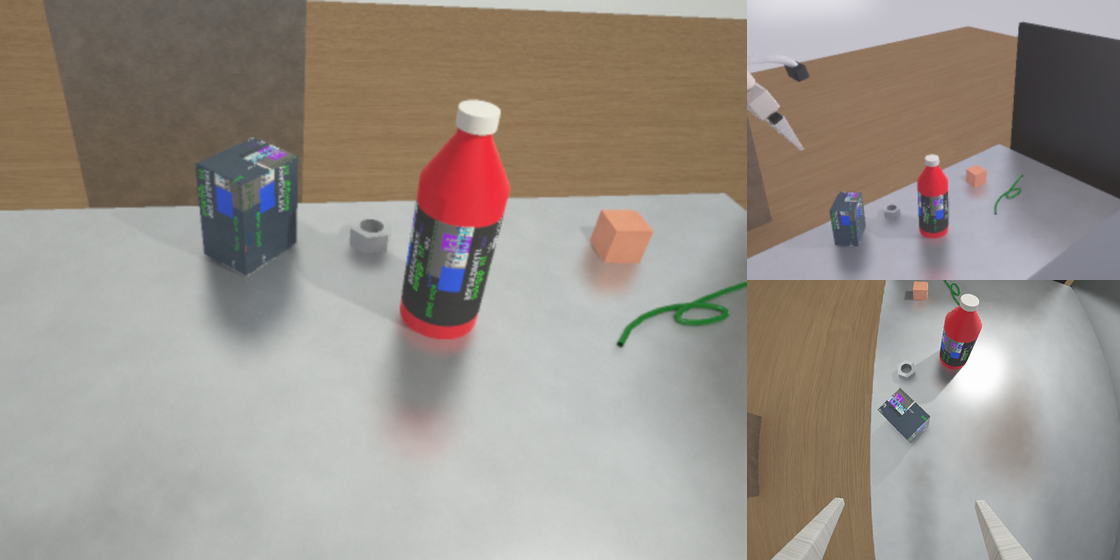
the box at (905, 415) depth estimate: 31.6 centimeters
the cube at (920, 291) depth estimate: 44.6 centimeters
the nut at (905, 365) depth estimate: 42.6 centimeters
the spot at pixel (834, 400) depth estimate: 132.4 centimeters
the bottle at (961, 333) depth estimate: 30.6 centimeters
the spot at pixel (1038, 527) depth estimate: 38.0 centimeters
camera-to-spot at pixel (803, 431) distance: 126.3 centimeters
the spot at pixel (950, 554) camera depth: 36.1 centimeters
